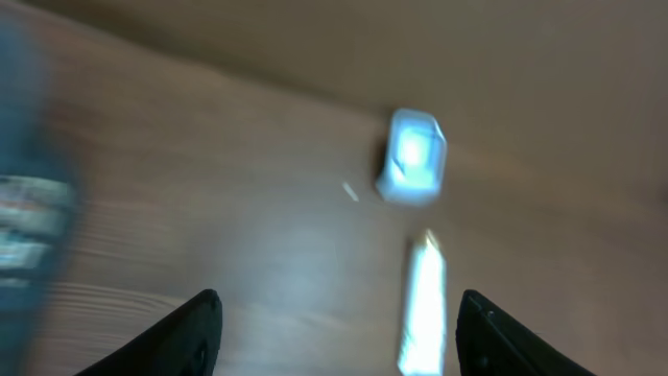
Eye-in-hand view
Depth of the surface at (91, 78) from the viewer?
0.513 m
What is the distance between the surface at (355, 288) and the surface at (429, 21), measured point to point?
0.404 m
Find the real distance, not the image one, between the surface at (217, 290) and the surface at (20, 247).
0.239 m
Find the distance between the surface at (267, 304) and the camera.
0.494 m
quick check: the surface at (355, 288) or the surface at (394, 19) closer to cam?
The surface at (394, 19)
